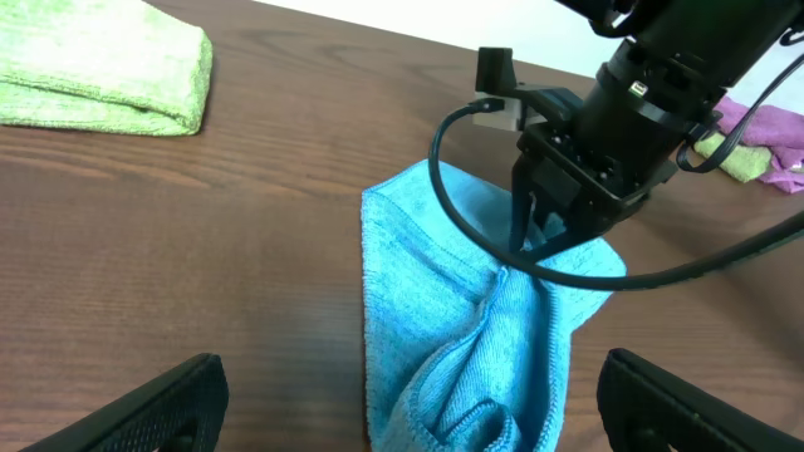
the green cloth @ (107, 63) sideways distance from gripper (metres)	0.222 to the left
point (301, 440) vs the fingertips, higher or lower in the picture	lower
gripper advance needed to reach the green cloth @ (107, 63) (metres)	0.253
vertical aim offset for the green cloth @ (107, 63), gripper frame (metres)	0.049 up
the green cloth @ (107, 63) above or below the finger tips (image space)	above
